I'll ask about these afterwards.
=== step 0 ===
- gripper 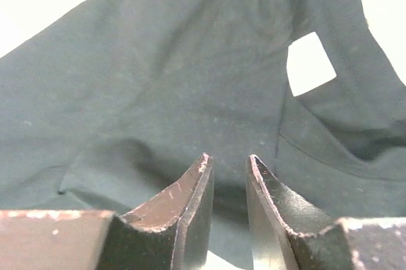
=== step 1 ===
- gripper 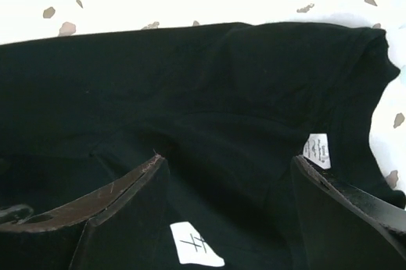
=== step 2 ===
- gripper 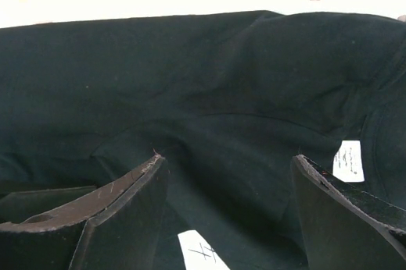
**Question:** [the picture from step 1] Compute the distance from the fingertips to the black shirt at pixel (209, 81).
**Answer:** Around 0.118 meters.

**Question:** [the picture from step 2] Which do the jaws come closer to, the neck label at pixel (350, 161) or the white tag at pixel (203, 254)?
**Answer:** The neck label.

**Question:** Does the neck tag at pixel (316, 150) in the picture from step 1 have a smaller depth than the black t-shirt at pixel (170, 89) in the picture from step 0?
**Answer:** No.

